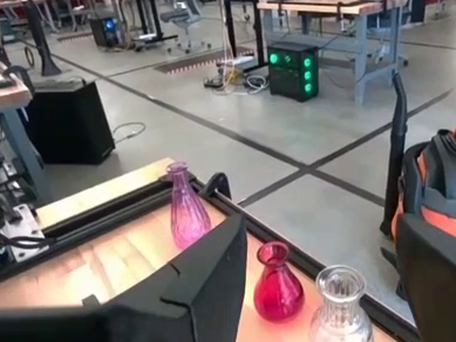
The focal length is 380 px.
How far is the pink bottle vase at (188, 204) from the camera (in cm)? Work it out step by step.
Physical size ≈ 5.0 cm
Edge pixels: (172, 206), (202, 204)
Size in the image = √((202 - 172)² + (206 - 204)²) = 30 px
Distance = focal length · physical size / size in the image = 380 · 5.0 / 30 = 63.3 cm
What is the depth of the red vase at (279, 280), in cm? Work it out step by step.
Physical size ≈ 10.5 cm
Edge pixels: (279, 243), (279, 321)
Size in the image = 321 - 243 = 78 px
Distance = focal length · physical size / size in the image = 380 · 10.5 / 78 = 51.2 cm
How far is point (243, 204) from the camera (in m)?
2.248
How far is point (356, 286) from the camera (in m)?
0.387
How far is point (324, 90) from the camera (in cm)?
388.3
